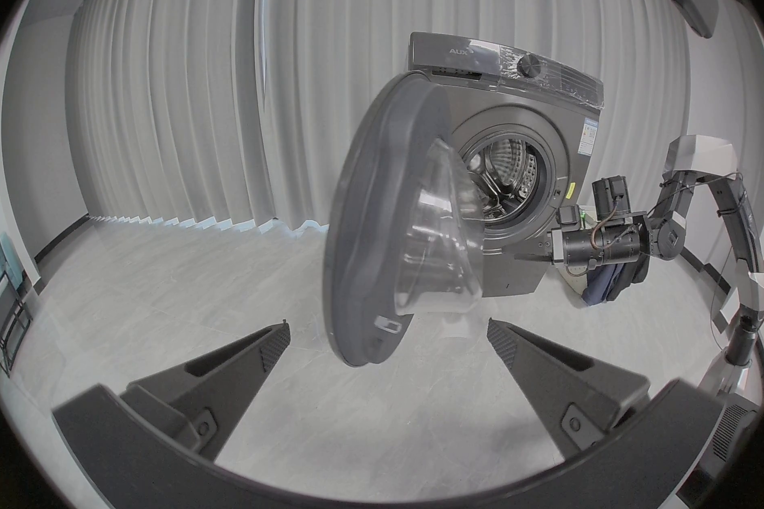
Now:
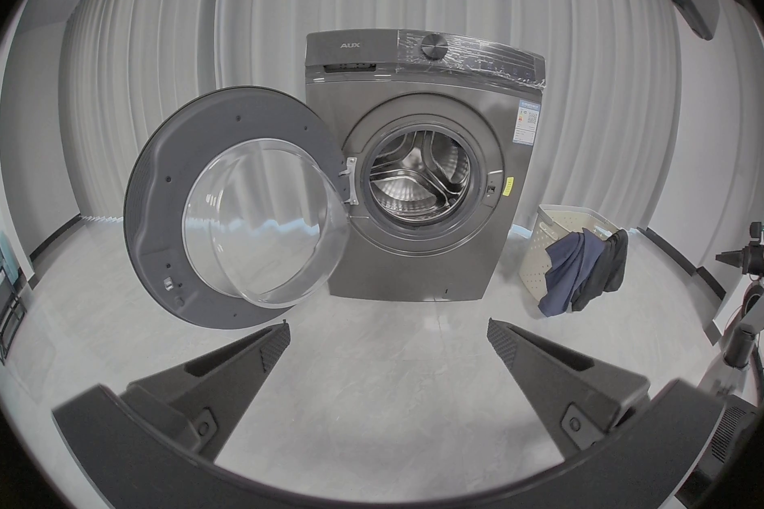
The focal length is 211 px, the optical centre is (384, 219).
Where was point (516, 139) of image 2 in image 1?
[580, 150]
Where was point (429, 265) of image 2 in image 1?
[498, 262]
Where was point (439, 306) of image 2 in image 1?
[498, 301]
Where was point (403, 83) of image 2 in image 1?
[501, 95]
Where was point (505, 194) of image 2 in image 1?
[567, 197]
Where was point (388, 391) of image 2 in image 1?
[474, 382]
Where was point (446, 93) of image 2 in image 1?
[534, 108]
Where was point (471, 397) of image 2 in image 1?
hidden
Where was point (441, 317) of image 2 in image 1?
[502, 311]
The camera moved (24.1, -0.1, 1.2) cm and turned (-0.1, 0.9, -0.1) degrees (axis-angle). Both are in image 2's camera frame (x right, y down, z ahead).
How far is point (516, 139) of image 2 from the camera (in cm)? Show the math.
Same point in image 1: (580, 150)
Lens distortion: too large to triangulate
Depth by eye ≈ 47.0 cm
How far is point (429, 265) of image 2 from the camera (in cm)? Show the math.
Same point in image 1: (498, 262)
Lens distortion: too large to triangulate
Depth by eye ≈ 67.2 cm
